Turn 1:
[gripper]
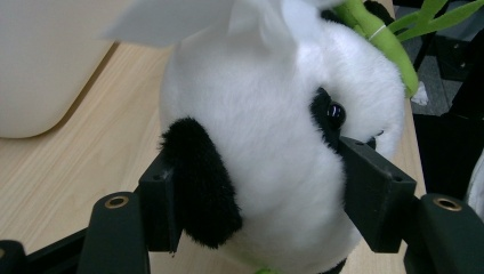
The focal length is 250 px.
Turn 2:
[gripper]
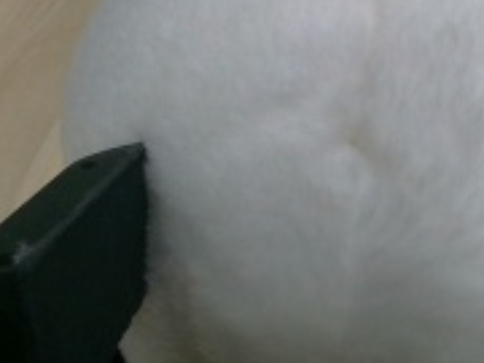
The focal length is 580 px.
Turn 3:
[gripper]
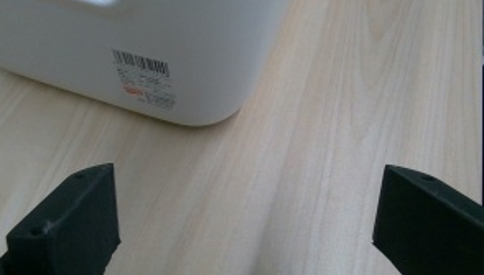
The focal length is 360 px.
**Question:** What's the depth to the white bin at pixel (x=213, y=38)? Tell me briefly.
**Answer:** 14.6 centimeters, roughly.

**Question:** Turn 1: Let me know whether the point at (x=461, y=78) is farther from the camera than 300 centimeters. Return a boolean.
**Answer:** False

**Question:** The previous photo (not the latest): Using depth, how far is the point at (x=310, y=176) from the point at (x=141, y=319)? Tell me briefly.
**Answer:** 4.0 centimeters

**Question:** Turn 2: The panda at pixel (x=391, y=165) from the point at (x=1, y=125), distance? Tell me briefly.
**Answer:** About 18.1 centimeters apart.

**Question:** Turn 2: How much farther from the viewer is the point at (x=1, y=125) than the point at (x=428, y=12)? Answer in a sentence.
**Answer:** The point at (x=1, y=125) sits 14.9 centimeters further back.

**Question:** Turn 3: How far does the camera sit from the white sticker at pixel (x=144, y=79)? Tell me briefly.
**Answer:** Close to 17.1 centimeters.

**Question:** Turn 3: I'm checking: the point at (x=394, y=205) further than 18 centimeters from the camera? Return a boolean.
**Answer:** False

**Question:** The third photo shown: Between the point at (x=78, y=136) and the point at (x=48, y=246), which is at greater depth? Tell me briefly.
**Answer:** The point at (x=78, y=136), by depth.

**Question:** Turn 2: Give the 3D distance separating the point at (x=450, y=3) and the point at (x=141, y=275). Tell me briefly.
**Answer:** Somewhere around 6.1 centimeters.

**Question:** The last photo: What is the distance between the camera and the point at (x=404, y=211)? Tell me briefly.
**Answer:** Close to 9.1 centimeters.

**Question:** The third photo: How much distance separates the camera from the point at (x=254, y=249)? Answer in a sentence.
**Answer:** I'd estimate 17.5 centimeters.

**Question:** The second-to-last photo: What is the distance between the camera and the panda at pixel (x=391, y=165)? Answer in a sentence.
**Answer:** The depth is 7.7 centimeters.

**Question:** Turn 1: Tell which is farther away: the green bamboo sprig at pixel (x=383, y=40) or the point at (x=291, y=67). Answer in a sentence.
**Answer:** That would be the green bamboo sprig at pixel (x=383, y=40).

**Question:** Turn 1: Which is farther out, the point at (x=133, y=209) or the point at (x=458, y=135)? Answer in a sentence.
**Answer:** The more distant is the point at (x=458, y=135).

